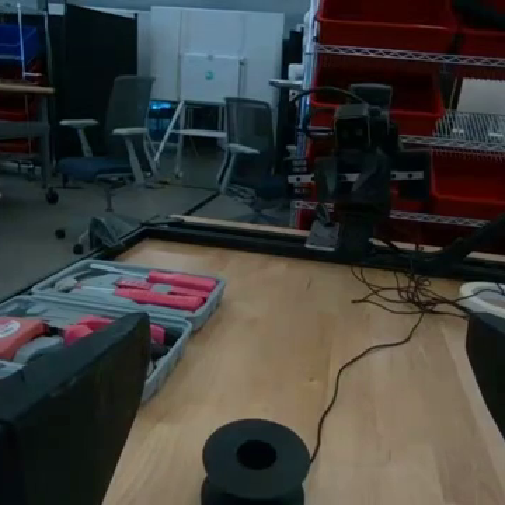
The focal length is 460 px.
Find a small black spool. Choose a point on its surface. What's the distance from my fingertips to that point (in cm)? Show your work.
Where the fingertips would meet: pixel (317, 335), depth ~ 11.0 cm
Small black spool: pixel (254, 450), depth ~ 31.0 cm
Ahead = object depth - fingertip depth = 31.0 - 11.0 = 20.0 cm
Right of the fingertips ~ -2.4 cm
Down from the fingertips ~ 11.4 cm
Distance = sqrt(ahead**2 + right**2 + down**2) = sqrt(20.0**2 + (-2.4)**2 + 11.4**2) = 23.1 cm
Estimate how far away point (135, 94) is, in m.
3.198
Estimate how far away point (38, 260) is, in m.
2.809
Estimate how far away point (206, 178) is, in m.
5.047
